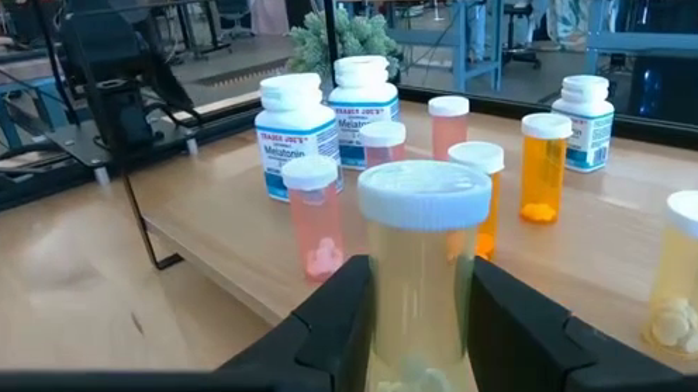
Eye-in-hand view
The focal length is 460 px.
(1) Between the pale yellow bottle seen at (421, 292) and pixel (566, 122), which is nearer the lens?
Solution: the pale yellow bottle seen at (421, 292)
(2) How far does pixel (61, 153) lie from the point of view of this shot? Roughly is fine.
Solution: 58 cm
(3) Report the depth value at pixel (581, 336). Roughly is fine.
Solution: 6 cm
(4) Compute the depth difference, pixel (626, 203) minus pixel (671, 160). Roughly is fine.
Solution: -6 cm
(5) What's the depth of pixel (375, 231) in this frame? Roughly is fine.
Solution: 9 cm
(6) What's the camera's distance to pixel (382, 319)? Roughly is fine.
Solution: 9 cm
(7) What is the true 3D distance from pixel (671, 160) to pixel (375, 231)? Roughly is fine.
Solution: 46 cm
